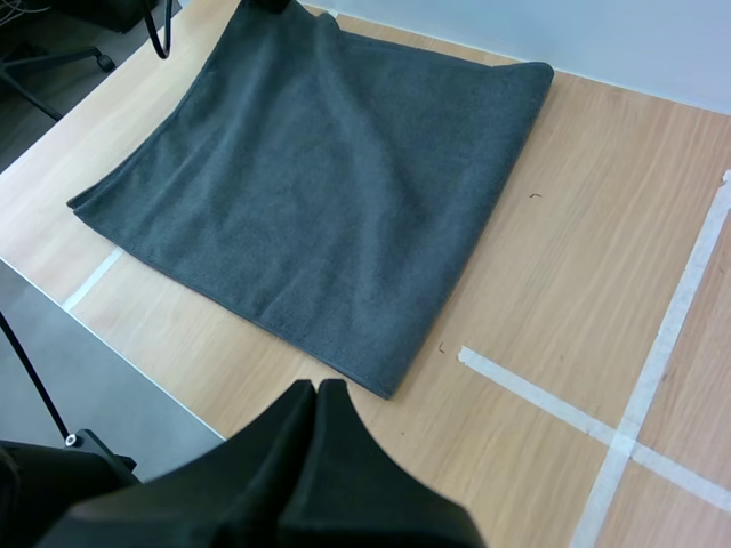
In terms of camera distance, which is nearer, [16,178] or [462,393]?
[462,393]

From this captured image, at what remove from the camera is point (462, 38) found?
469 mm

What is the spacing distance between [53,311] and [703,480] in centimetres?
160.1

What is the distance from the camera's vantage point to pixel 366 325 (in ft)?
1.115

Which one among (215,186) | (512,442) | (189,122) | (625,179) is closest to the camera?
(512,442)

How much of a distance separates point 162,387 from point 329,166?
0.242 meters

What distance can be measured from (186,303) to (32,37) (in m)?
2.442

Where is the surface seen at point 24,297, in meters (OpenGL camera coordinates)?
(-1.101, -0.062, -1.392)

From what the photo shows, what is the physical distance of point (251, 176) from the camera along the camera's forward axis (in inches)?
16.96

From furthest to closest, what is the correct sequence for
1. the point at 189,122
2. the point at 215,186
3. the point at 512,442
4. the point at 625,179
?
the point at 189,122
the point at 215,186
the point at 625,179
the point at 512,442

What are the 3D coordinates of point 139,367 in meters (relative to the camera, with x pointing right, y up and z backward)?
(-0.192, -0.074, -0.366)

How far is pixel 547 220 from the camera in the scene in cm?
36.1

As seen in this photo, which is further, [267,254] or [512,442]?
[267,254]

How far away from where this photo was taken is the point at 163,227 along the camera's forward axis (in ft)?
1.380

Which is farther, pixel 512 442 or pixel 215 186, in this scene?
pixel 215 186

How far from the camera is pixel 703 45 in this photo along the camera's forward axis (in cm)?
34.7

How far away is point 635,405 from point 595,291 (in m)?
0.084

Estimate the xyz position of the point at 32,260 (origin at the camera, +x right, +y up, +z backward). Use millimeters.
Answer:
(-339, 17, -439)

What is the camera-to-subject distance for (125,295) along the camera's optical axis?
1.314 feet

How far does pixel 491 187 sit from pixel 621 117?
141mm

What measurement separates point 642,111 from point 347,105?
0.275 metres

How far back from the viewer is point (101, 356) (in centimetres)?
125.1

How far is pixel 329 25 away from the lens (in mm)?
508
